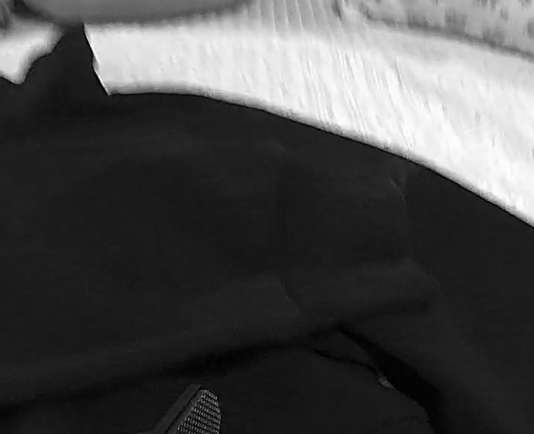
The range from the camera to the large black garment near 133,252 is 19 cm.
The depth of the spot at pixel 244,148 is 25 cm.
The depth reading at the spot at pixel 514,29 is 51 cm.
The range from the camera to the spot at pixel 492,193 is 27 cm.
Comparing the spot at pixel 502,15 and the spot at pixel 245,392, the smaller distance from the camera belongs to the spot at pixel 245,392.
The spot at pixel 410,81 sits 38 cm from the camera.
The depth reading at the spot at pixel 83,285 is 17 cm.
